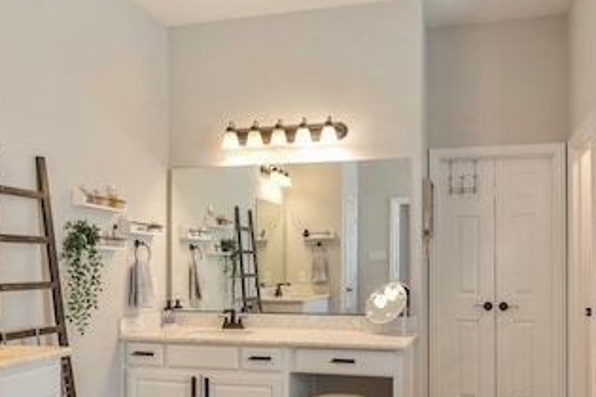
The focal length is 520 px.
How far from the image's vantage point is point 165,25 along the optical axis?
4.23 meters

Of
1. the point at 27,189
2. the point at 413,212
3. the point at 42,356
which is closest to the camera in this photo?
the point at 42,356

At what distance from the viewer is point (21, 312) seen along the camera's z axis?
281cm

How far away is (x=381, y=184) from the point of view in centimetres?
355

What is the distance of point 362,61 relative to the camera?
369 centimetres

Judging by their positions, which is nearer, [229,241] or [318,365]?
[318,365]

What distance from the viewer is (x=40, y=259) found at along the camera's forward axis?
2.99m

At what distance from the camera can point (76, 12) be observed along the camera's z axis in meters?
3.38

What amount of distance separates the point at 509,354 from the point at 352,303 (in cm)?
133

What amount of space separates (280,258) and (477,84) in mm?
2011

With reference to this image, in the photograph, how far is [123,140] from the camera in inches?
145

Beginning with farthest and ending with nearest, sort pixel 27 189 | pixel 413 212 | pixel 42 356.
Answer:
pixel 413 212, pixel 27 189, pixel 42 356

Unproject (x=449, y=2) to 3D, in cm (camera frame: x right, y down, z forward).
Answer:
(108, -135, 373)

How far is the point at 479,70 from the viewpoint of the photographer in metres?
4.01

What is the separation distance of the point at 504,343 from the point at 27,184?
10.9 ft

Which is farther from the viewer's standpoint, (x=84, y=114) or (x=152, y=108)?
(x=152, y=108)

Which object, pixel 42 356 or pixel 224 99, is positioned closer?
pixel 42 356

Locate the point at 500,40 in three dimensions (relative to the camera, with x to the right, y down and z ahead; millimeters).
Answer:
(1566, -1191, 3985)

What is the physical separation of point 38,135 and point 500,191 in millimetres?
3081

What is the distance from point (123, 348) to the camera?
3471mm

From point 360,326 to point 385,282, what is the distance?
345 millimetres

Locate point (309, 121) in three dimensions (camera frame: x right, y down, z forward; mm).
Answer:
(106, -527, 3806)

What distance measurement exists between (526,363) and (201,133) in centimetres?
302
